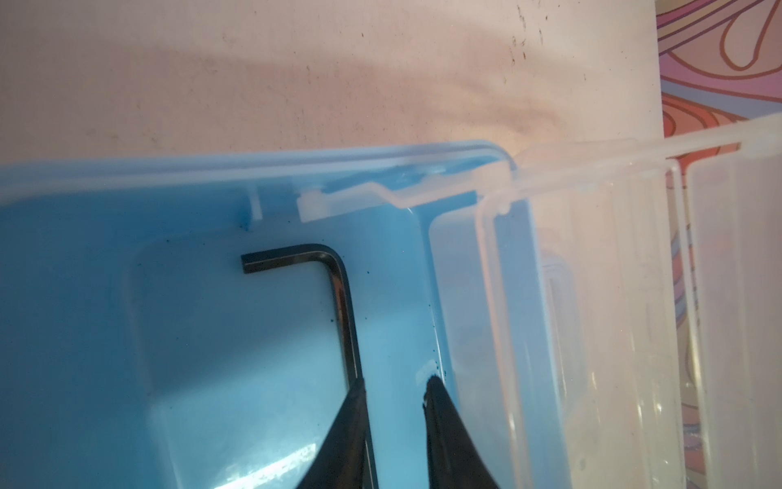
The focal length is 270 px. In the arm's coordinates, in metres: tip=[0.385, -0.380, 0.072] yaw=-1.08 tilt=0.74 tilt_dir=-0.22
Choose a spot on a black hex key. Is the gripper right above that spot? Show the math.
Black hex key: pixel (339, 287)
Going straight down, the gripper lands at: (336, 353)
Error right in the image ≈ 0.001 m
Error up in the image ≈ 0.031 m
Image right, in the arm's axes = (cos(yaw), sin(yaw)) = (cos(-1.08), sin(-1.08)) = (0.471, -0.882)
Image up, in the arm's axes = (-sin(yaw), cos(yaw)) = (0.882, 0.471)
Move = error right × image right + error up × image up = 0.001 × (0.471, -0.882) + 0.031 × (0.882, 0.471) = (0.028, 0.014) m
Target = tip + move = (0.385, -0.380) + (0.028, 0.014) = (0.413, -0.366) m
Distance to move = √(0.028² + 0.014²) = 0.031 m
Lined up (within 0.02 m)? 0.031 ≥ 0.02, so no
